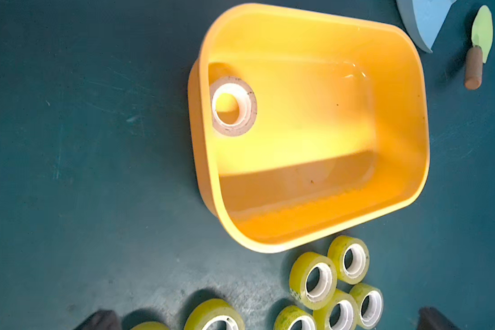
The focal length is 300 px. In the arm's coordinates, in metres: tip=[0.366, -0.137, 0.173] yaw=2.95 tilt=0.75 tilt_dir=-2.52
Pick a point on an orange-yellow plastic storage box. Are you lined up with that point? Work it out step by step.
Orange-yellow plastic storage box: at (328, 162)
Spot straight below the gripper: (155, 216)
Gap right in the image ~ 0.176 m
Gap up in the image ~ 0.034 m
Image right, in the arm's axes = (cos(yaw), sin(yaw)) = (cos(2.95), sin(2.95)) = (-0.982, 0.190)
Image up, in the arm's axes = (-sin(yaw), cos(yaw)) = (-0.190, -0.982)
Move = gap right * image right + gap up * image up = 0.176 * (-0.982, 0.190) + 0.034 * (-0.190, -0.982) = (-0.179, 0.000) m
New position = tip + move = (0.366, -0.137) + (-0.179, 0.000) = (0.187, -0.137) m
Length of the move = sqrt((-0.179)**2 + 0.000**2) = 0.179 m
Lined up (within 0.02 m)? 0.179 >= 0.02, so no
